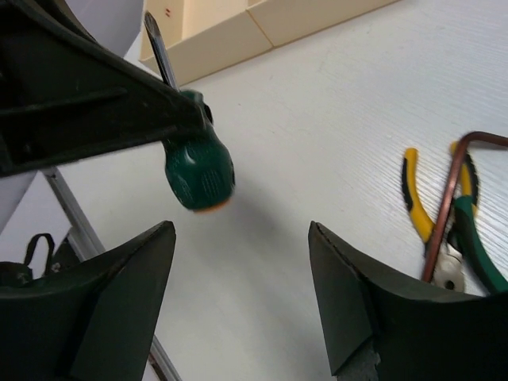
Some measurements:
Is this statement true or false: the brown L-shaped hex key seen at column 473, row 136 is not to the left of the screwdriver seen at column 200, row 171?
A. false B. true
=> B
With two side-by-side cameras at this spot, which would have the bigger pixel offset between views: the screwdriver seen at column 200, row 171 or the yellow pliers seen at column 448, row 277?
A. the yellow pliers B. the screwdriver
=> B
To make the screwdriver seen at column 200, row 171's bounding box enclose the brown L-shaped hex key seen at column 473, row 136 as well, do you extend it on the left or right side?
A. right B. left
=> A
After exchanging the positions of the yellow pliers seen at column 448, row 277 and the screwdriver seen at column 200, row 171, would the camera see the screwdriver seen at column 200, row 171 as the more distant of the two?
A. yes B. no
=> A
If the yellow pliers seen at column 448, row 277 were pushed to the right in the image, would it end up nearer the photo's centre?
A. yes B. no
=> B
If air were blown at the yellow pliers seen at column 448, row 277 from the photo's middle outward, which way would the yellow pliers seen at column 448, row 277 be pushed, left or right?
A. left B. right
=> B
